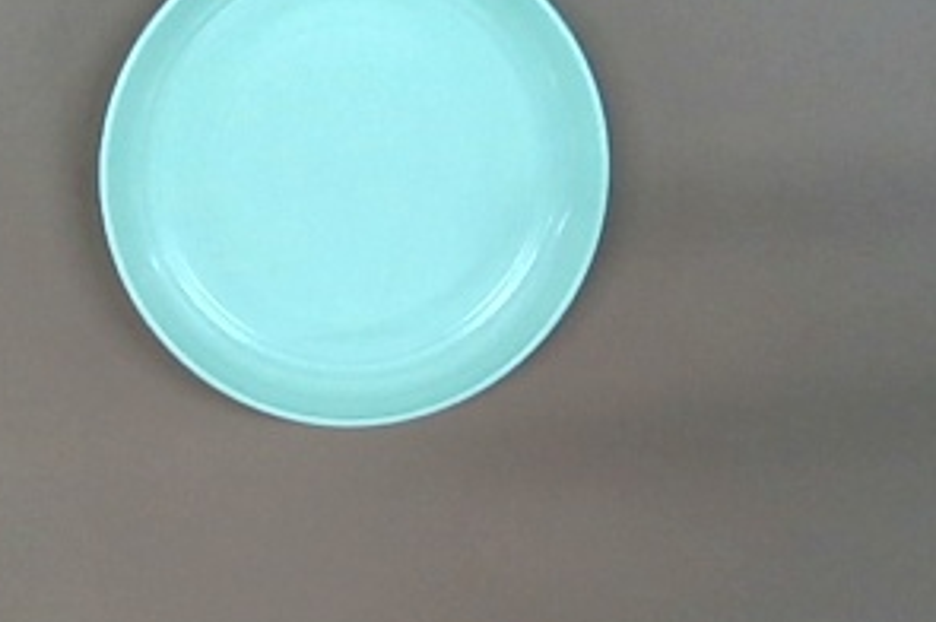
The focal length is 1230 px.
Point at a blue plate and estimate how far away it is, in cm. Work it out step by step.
Position in the image: (360, 147)
Opposite edges: (103, 171), (607, 171)
Apparent size = 607 - 103 = 504 px
Physical size ≈ 19.8 cm
Depth = focal length × physical size / apparent size = 1230 × 19.8 / 504 = 48.3 cm
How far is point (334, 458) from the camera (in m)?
0.545
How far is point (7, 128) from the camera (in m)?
0.491
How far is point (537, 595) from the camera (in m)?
0.571
